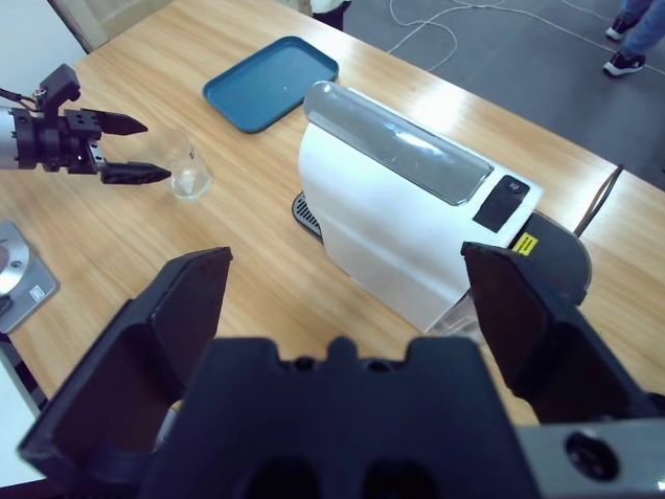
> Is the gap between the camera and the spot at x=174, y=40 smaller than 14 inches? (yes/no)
No
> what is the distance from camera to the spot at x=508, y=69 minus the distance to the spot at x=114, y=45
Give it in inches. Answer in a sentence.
Taking the spot at x=114, y=45 as the reference, the spot at x=508, y=69 is farther away by 37.3 inches.
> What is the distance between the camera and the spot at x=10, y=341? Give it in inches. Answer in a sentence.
From the viewpoint of this photo, the spot at x=10, y=341 is 17.2 inches away.
